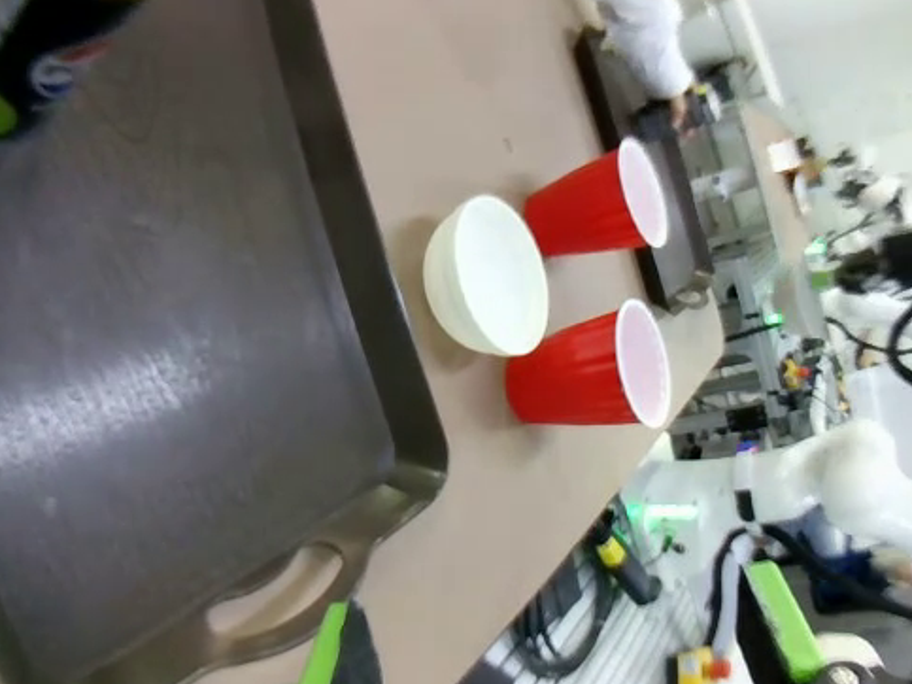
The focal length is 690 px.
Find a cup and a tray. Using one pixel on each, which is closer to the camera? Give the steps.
Cup: at (603, 371), depth ≈ 47.8 cm
Tray: at (174, 388), depth ≈ 28.4 cm
Depths: 28.4 < 47.8
Closer: tray
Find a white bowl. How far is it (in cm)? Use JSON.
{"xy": [484, 274], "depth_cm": 46.5}
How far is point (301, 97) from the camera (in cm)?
38.1
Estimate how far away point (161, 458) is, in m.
0.27
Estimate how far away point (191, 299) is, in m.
0.30
